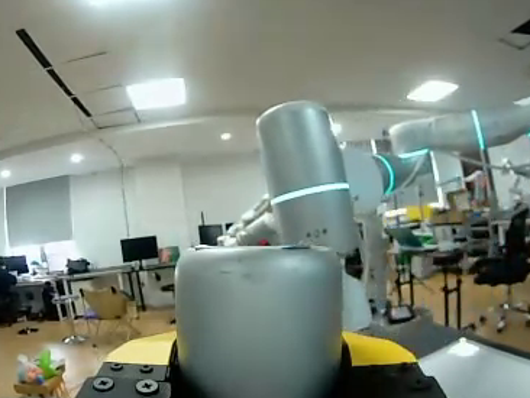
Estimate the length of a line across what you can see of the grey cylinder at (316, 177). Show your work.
True size ≈ 9.0 cm
Edge pixels: (269, 188), (344, 172)
Apparent size = √((344 - 269)² + (188 - 172)²) = 77 px
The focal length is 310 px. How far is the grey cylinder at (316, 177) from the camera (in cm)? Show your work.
Distance from the camera = focal length · true size / apparent size = 310 · 9.0 / 77 = 36.2 cm
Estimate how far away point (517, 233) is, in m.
1.777
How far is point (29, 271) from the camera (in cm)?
416.8
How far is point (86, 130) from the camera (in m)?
3.396
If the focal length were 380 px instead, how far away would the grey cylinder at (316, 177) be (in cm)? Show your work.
Distance from the camera = focal length · true size / apparent size = 380 · 9.0 / 77 = 44.4 cm
